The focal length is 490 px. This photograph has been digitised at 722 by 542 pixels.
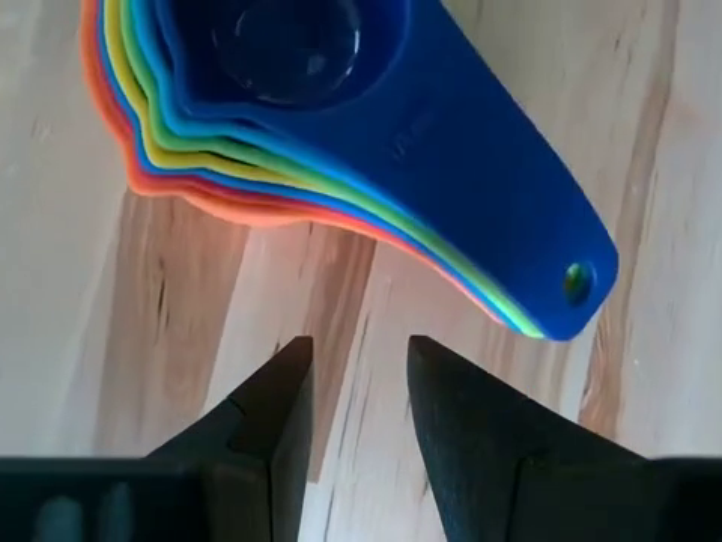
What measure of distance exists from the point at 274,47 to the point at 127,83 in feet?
0.104

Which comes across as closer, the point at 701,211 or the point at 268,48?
the point at 268,48

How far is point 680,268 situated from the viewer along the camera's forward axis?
0.195 metres

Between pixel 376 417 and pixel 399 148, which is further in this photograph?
pixel 376 417

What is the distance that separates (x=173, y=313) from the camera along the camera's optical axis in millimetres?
159

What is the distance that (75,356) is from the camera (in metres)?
0.153

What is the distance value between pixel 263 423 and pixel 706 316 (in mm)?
195

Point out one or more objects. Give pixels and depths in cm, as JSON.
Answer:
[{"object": "blue cup", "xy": [334, 91], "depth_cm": 10.4}]

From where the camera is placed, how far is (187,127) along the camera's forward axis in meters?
0.097

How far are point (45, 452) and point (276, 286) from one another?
92mm

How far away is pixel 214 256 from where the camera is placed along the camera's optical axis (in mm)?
163

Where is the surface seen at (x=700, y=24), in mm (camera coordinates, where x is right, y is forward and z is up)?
(134, 204, 98)

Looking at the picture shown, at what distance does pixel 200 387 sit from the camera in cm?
16.0

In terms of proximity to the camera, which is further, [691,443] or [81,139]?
[691,443]

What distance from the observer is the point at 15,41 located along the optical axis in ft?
0.509

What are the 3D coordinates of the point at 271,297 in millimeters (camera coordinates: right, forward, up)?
(-31, 166, -9)

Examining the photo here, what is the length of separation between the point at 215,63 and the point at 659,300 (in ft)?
0.589

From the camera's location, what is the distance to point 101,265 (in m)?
0.156
